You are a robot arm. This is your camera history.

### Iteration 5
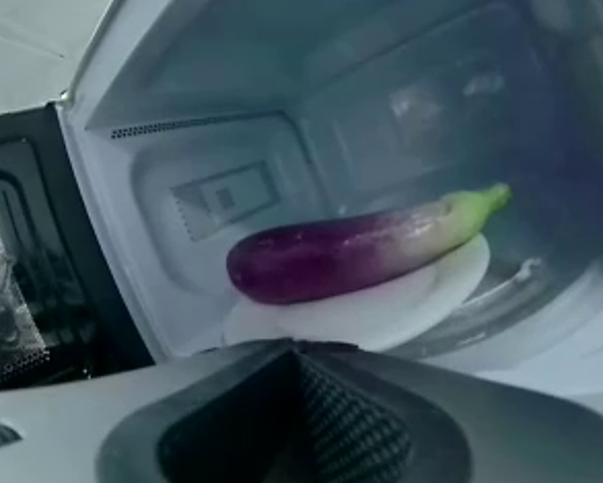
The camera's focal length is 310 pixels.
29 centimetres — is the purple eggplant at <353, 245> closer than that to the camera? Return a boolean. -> True
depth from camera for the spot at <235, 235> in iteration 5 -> 30.9 centimetres.

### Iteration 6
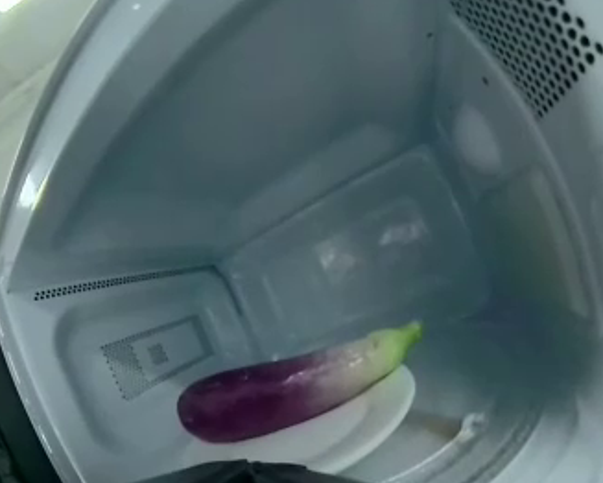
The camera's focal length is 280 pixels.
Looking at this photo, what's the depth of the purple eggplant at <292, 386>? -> 13.8 centimetres.
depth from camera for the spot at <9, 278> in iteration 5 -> 16.5 centimetres.
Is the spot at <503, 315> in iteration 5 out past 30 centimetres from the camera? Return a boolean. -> False
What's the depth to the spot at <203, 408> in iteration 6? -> 13.6 centimetres.
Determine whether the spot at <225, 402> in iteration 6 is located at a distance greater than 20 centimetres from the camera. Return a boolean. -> False
